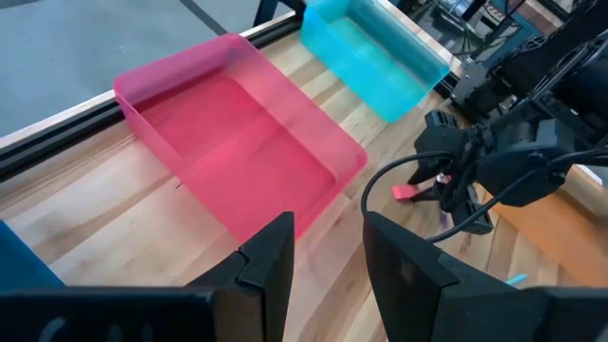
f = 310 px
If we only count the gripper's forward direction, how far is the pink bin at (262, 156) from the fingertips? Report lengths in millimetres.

~302 mm

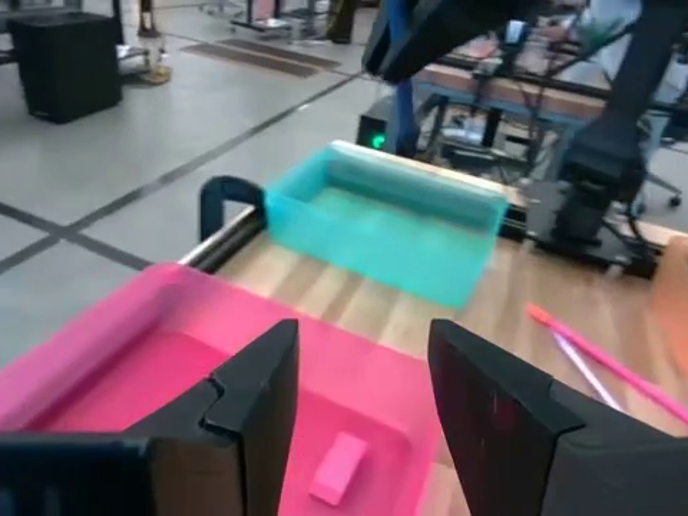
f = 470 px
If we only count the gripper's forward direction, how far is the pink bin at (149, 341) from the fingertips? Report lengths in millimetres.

~251 mm

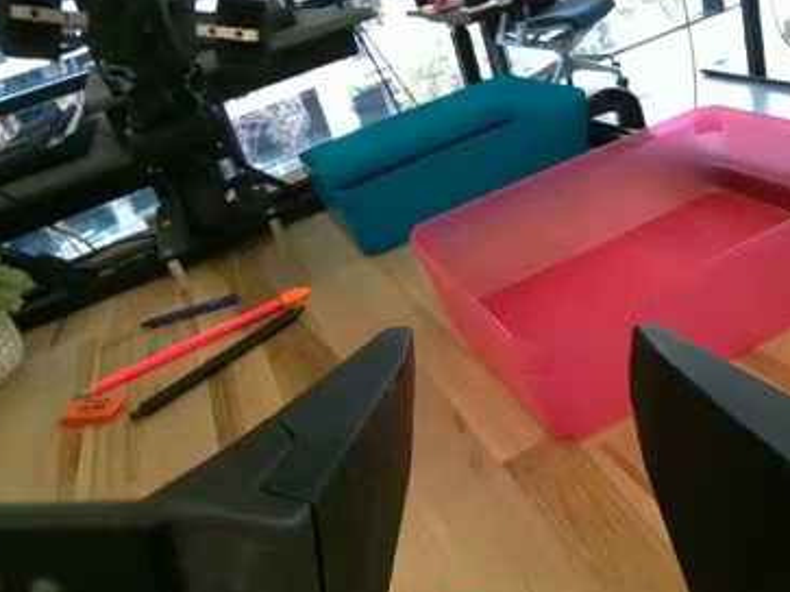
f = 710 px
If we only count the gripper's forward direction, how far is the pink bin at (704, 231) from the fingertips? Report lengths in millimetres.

~380 mm

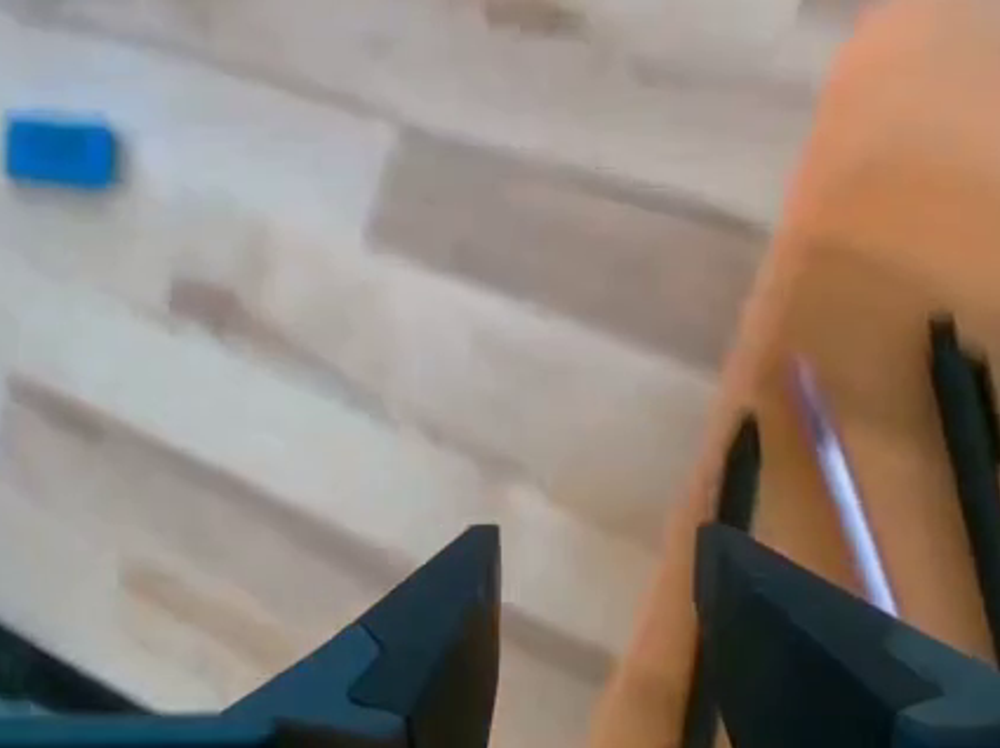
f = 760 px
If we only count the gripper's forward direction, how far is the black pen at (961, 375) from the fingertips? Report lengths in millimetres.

~93 mm

